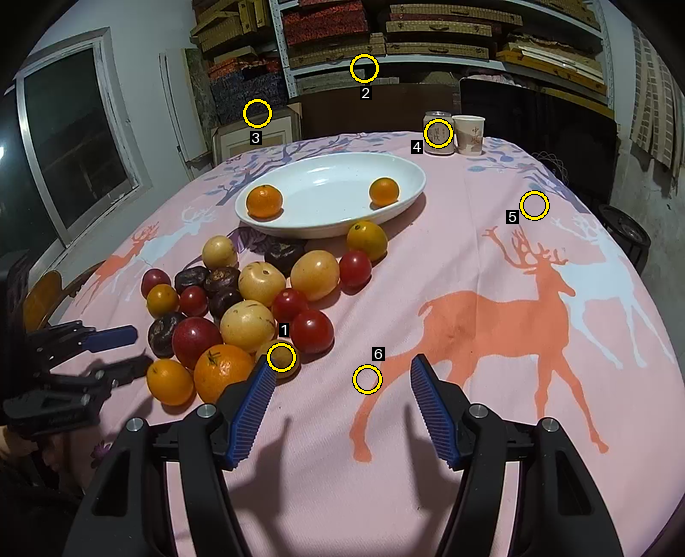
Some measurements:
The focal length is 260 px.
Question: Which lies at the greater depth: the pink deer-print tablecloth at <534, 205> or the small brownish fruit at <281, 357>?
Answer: pink deer-print tablecloth

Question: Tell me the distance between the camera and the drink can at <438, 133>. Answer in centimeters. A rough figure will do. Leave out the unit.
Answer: 43

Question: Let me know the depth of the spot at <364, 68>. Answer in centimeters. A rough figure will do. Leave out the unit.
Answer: 104

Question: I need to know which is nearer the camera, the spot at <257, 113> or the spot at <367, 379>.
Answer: spot at <367, 379>

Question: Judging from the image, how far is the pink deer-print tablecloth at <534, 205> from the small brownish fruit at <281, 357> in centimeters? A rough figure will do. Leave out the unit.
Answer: 36

